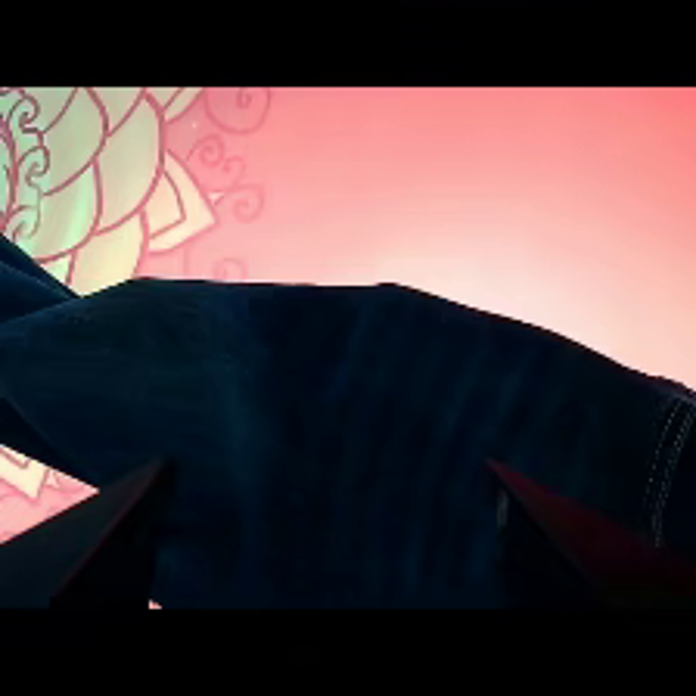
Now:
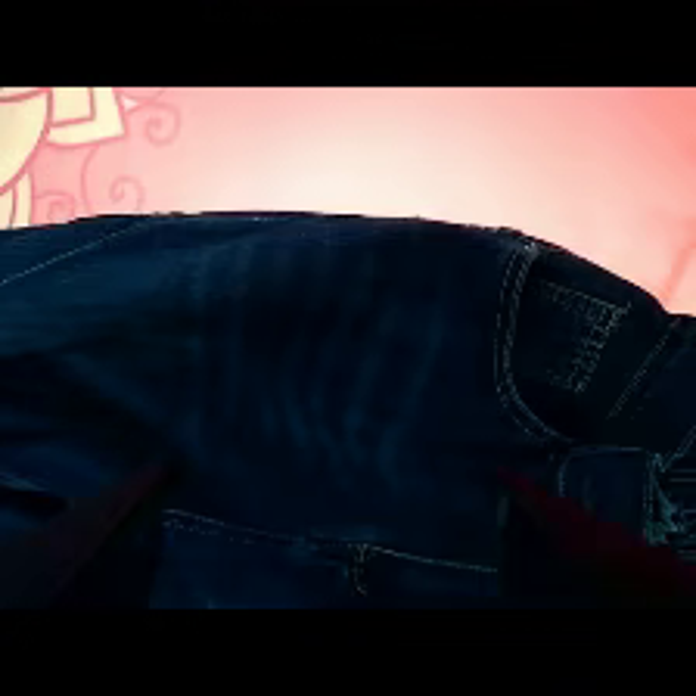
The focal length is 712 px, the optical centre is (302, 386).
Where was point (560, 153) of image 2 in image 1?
[616, 287]
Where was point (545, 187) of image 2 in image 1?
[603, 321]
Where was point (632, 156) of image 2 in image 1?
[692, 285]
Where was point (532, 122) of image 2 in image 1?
[583, 259]
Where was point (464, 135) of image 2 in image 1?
[514, 276]
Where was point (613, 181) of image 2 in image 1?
[676, 311]
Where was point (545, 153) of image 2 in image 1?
[599, 288]
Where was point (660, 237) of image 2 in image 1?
out of view
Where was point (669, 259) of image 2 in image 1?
out of view
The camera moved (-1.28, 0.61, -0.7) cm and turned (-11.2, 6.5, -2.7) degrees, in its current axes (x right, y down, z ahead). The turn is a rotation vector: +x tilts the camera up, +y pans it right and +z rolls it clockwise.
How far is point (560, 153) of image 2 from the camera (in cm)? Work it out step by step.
Match in image 1: (616, 287)
Lens distortion: small
Corrected for the turn = (616, 287) rotated by (11.2, -6.5, 2.7) degrees = (543, 160)
Disparity in x = 543 - 560 = -17 px
Pixels from centre = 543 - 302 = 241 px
Depth = (focal length * move right - pixels from centre * move ahead) / disparity = (712 * (-1.28) - 241 * (-0.7)) / (-17) = (-911.36 - (-168.7)) / (-17) = -742.66 / (-17) = 43.7 cm
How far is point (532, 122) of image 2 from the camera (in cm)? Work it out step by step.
Match in image 1: (583, 259)
Lens distortion: small
Corrected for the turn = (583, 259) rotated by (11.2, -6.5, 2.7) degrees = (514, 128)
Disparity in x = 514 - 532 = -18 px
Pixels from centre = 514 - 302 = 212 px
Depth = (focal length * move right - pixels from centre * move ahead) / disparity = (712 * (-1.28) - 212 * (-0.7)) / (-18) = (-911.36 - (-148.4)) / (-18) = -762.96 / (-18) = 42.4 cm
